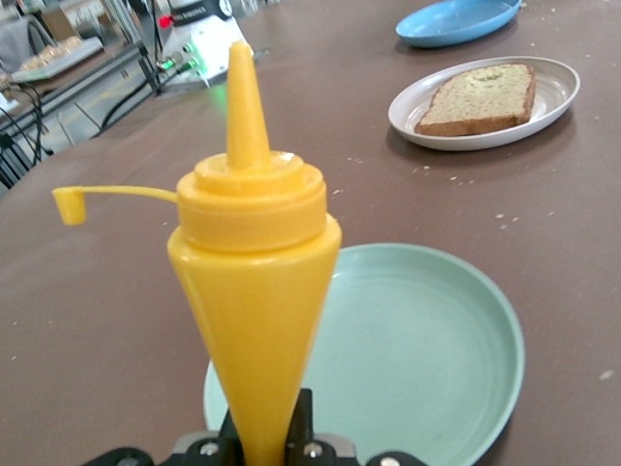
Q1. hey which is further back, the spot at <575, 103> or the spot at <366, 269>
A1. the spot at <575, 103>

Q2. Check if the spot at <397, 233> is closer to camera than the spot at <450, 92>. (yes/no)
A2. yes

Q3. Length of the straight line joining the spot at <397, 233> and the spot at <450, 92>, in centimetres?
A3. 23.2 cm

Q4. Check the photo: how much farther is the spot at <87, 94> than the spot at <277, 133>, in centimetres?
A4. 98.2 cm

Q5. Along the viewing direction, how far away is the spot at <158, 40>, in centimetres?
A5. 107.0 cm

